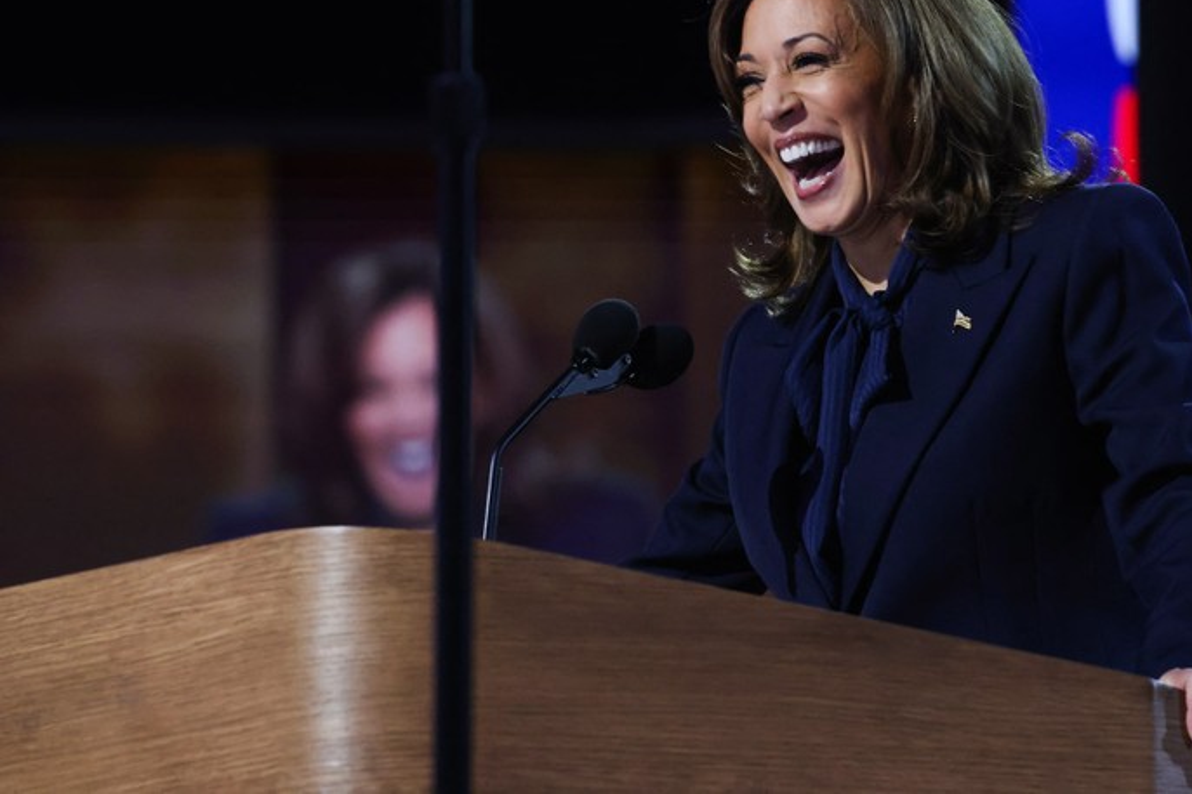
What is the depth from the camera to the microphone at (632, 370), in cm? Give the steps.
Edges: (572, 364), (694, 355)
Real span across the line of sight ~ 7.6 cm
Span in pixels = sqrt((694 - 572)**2 + (364 - 355)**2) = 122 px
Focal length ~ 11490 px
Depth = focal length * real span / span in pixels = 11490 * 7.6 / 122 = 715.8 cm
